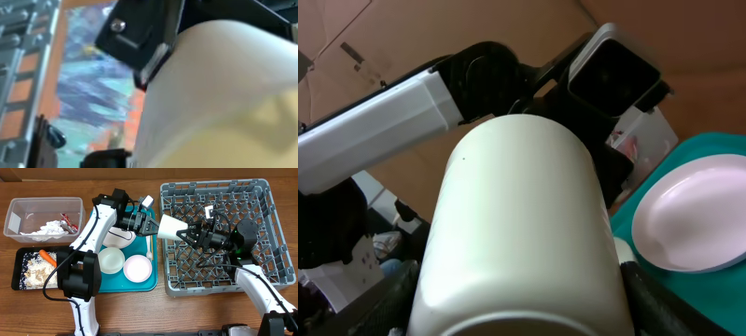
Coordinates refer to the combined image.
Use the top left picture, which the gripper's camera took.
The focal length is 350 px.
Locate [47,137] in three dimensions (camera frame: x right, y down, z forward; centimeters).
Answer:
(-17.6, 9.2, 59.1)

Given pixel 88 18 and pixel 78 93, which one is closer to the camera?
pixel 88 18

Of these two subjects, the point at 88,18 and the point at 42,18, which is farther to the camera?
the point at 88,18

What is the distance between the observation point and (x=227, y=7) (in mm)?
189

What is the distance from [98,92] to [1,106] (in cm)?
73.4

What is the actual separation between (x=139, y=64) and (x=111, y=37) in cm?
3.0

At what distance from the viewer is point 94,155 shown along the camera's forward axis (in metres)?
0.488

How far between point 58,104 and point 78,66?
0.580ft

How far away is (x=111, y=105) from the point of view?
1146mm

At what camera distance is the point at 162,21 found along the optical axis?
139 mm

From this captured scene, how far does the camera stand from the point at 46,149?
0.566 metres

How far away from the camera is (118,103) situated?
1.142 m

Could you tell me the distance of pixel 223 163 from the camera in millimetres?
135

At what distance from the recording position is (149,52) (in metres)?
0.136

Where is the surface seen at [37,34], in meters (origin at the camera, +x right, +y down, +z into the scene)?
(-0.160, -0.071, 0.484)

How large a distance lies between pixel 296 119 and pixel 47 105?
0.606 m

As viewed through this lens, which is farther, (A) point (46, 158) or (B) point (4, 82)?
(A) point (46, 158)
